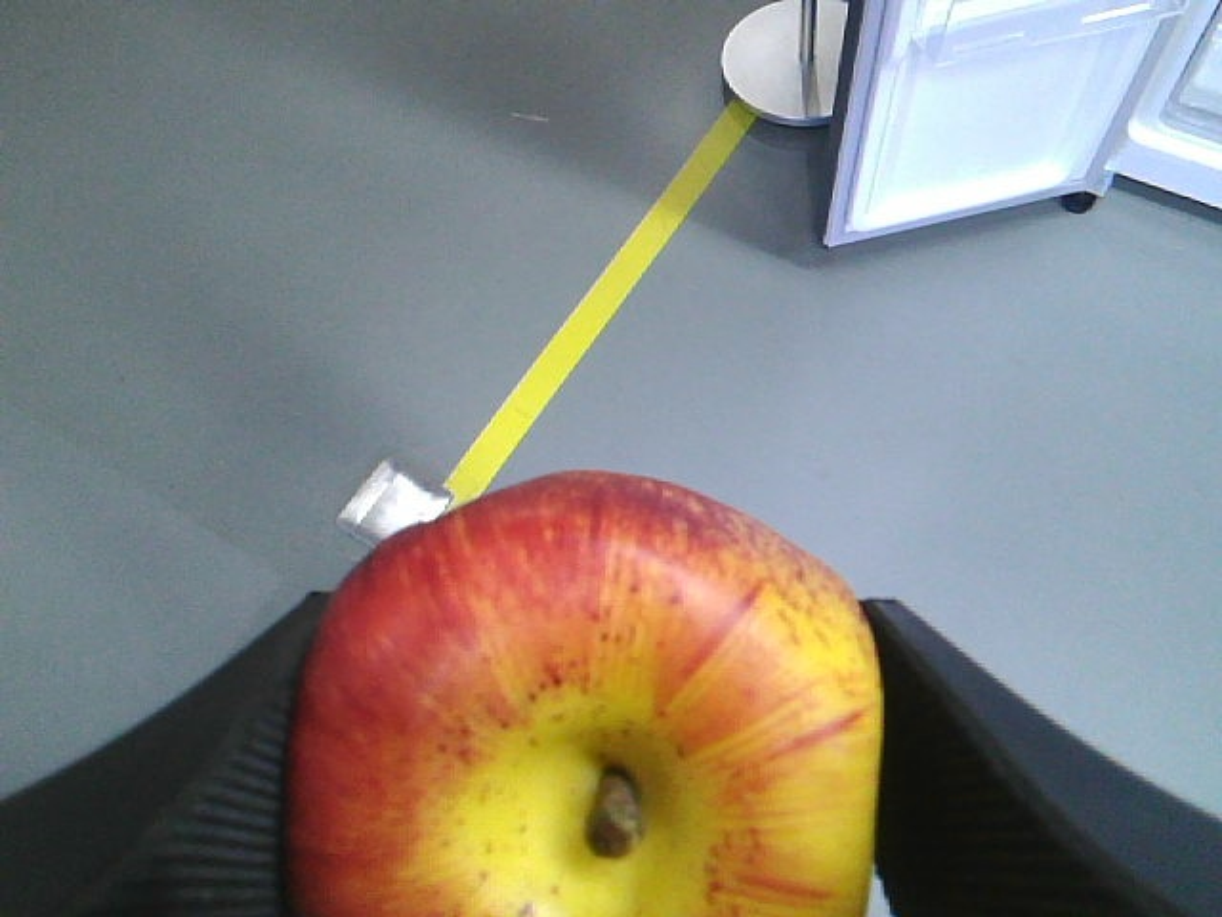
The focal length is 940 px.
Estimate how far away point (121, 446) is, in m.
1.332
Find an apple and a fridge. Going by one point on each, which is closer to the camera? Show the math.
Apple: at (587, 698), depth ≈ 9.9 cm
Fridge: at (978, 106), depth ≈ 112.4 cm
Compare the depths: 9.9 < 112.4
Answer: apple
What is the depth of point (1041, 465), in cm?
117.3
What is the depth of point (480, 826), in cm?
9.7
